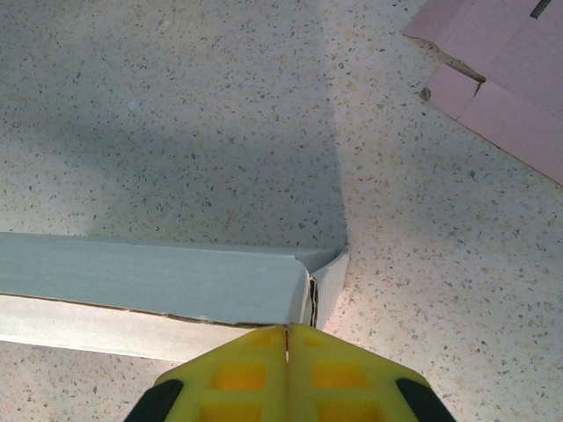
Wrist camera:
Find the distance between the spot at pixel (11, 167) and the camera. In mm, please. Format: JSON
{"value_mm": 300}
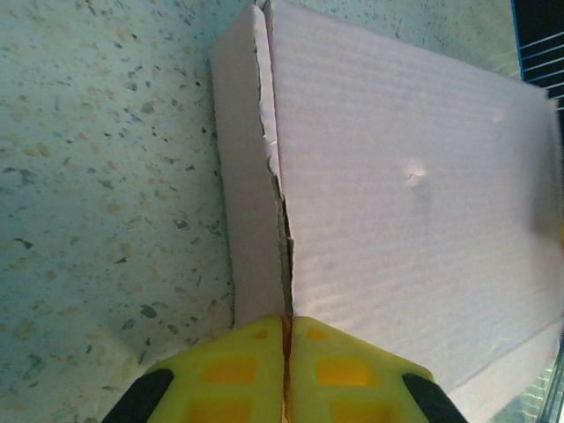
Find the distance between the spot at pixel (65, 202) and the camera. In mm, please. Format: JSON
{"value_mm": 83}
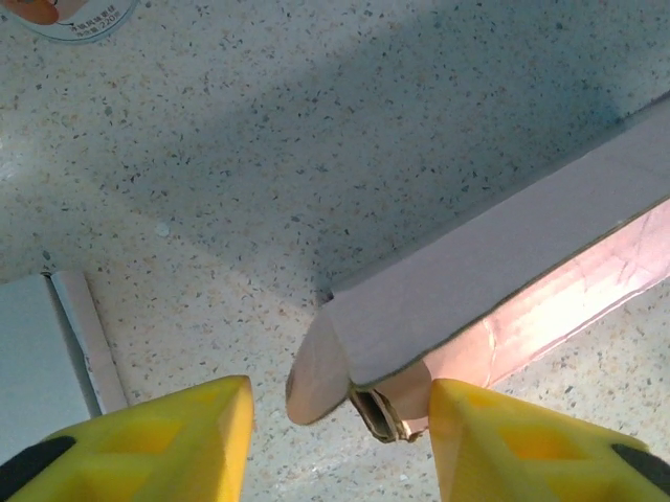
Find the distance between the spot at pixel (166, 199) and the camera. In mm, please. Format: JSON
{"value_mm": 223}
